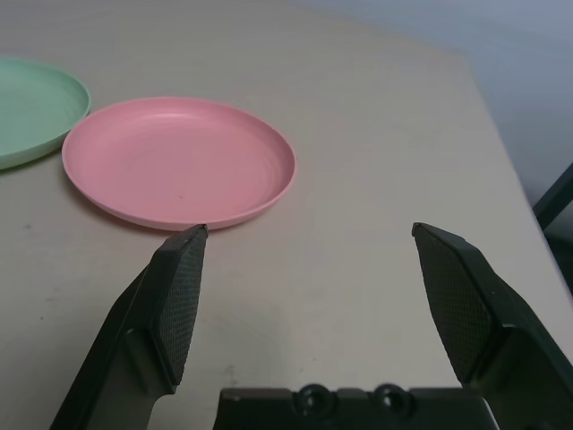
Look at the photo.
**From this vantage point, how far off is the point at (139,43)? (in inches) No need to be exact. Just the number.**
19

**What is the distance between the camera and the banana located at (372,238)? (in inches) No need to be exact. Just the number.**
no banana visible

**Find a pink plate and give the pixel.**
(180,161)

